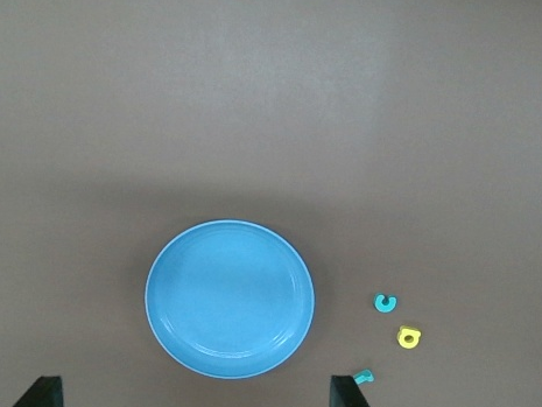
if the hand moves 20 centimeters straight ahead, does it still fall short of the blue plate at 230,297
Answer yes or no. yes
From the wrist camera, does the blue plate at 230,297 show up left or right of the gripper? right
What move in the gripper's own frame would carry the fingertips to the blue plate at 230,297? right 1.4 centimeters, down 7.2 centimeters, forward 38.1 centimeters
